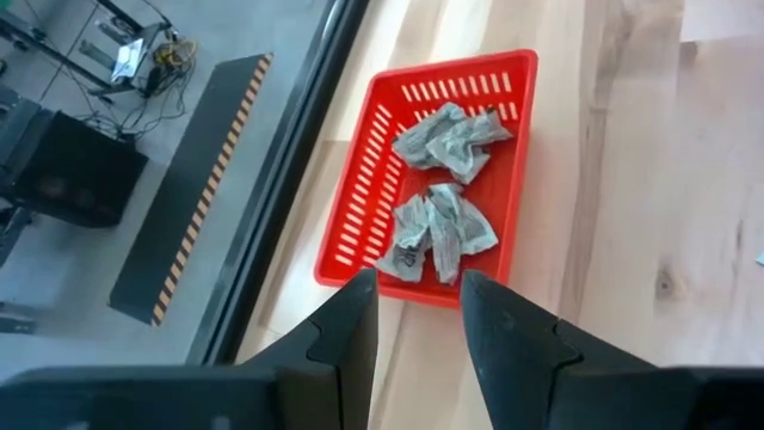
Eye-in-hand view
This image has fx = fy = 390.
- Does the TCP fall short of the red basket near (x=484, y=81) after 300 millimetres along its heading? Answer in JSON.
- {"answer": false}
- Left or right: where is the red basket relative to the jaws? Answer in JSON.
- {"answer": "right"}
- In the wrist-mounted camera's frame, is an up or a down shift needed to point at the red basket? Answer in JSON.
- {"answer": "up"}
